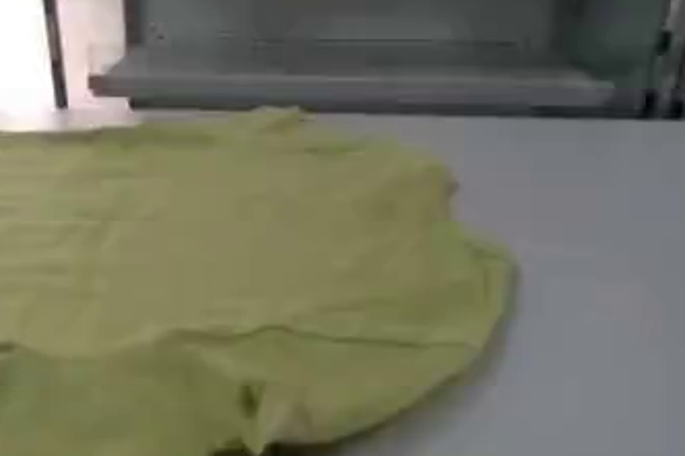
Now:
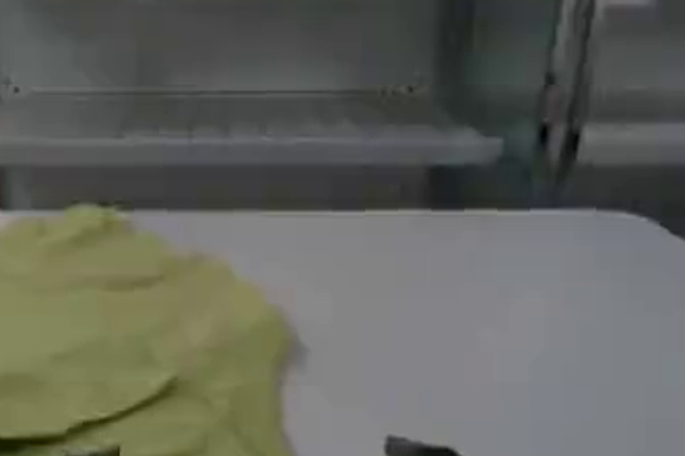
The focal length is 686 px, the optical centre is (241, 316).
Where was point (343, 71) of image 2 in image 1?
[462, 22]
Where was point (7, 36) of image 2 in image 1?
out of view
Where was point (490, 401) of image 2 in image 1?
[599, 216]
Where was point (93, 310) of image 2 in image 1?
[304, 163]
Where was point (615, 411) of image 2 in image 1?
out of view
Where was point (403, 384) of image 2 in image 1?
[536, 206]
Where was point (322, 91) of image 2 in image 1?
[441, 41]
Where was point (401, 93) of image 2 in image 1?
[516, 44]
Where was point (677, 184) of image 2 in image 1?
out of view
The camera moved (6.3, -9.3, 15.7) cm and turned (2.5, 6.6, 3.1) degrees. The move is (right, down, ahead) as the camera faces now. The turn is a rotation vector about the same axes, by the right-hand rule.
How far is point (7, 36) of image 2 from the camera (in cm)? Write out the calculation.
Match in image 1: out of view, so can't triangulate
Depth by eye ≈ 132.3 cm
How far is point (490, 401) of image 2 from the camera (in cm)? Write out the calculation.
Match in image 1: (599, 216)
Lens distortion: small
Without the rotation = (599, 216) rotated by (-2.5, -6.6, -3.1) degrees = (497, 235)
Parallax in y = 235 - 401 = -166 px
Pixels from centre = 235 - 316 = -81 px
Depth = (focal length · move down - pixels from centre · move ahead) / parallax = (686 · (-9.3) - (-81) · 15.7) / (-166) = (-6379.8 - (-1271.7)) / (-166) = -5108.1 / (-166) = 30.8 cm
